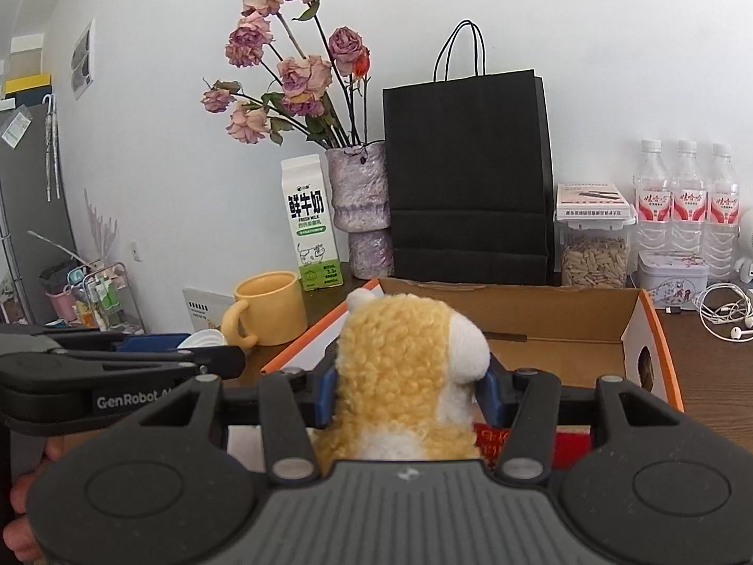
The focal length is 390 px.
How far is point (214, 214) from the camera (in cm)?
103.5
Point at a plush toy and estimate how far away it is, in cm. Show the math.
Location: (410, 360)
Endpoints: (338, 379), (471, 395)
Size in the image = sqrt((471 - 338)^2 + (395 - 379)^2) = 134 px
Physical size: about 3.8 cm
Depth = focal length * physical size / size in the image = 390 * 3.8 / 134 = 11.1 cm
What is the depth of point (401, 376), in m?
0.104
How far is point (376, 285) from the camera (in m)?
0.494
